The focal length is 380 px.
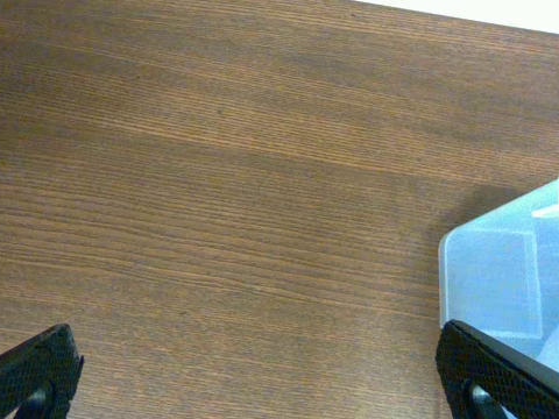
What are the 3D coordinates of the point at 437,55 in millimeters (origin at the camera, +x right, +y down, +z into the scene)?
(132, -130, 323)

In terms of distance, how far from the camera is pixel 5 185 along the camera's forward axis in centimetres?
26.3

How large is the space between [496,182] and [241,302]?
218 millimetres

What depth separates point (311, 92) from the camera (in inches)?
11.95

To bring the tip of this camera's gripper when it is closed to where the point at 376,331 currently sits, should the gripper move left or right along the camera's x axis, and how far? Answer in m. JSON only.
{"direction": "right", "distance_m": 0.073}

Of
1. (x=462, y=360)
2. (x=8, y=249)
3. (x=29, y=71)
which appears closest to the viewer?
(x=462, y=360)

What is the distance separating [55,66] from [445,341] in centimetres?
32.4

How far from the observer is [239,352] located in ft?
0.835

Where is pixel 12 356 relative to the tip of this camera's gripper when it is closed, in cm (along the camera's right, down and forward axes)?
(-4.8, -0.5, -2.3)

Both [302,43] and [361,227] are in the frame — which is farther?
[302,43]

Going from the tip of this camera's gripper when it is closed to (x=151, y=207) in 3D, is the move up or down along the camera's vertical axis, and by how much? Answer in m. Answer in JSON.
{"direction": "up", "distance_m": 0.035}

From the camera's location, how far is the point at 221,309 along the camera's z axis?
0.260 metres

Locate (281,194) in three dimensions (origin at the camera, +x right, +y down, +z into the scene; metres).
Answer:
(0.001, -0.011, 0.282)

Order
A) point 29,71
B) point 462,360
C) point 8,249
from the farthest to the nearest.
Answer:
1. point 29,71
2. point 8,249
3. point 462,360

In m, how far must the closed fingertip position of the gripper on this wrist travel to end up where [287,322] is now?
0.173

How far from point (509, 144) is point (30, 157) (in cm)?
37.1

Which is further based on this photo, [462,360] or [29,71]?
[29,71]

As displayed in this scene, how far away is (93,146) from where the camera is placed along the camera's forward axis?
0.276 meters

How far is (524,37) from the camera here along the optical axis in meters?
0.335

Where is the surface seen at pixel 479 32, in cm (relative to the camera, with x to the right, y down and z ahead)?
(17.2, -15.3, 33.2)

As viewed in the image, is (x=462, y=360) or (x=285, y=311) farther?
(x=285, y=311)

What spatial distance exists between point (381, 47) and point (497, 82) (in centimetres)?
10.2

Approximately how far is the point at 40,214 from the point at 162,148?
99 millimetres

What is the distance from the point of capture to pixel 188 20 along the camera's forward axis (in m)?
0.307

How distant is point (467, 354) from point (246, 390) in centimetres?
19.8

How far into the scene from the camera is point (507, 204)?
11.34 inches

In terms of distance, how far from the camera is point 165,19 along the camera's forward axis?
0.306m
